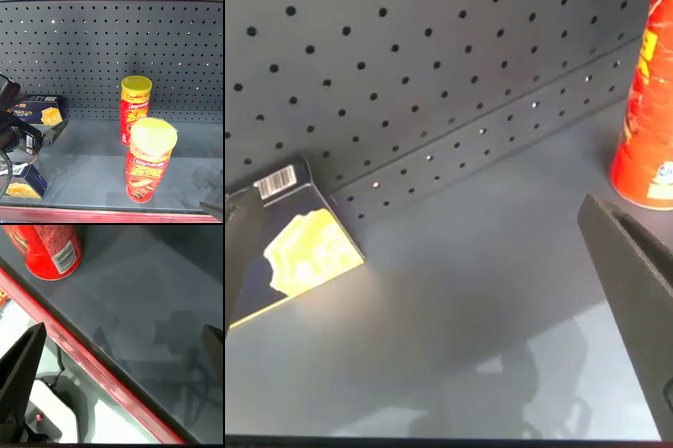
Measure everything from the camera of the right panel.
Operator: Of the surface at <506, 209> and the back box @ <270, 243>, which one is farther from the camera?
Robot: surface at <506, 209>
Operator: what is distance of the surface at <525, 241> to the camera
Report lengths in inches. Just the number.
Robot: 12.7
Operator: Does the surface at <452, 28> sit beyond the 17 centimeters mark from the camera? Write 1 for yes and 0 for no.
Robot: 1
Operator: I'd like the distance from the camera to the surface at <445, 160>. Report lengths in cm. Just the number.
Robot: 34.7
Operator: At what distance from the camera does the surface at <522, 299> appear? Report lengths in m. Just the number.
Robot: 0.296
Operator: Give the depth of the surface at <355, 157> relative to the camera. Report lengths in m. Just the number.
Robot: 0.306
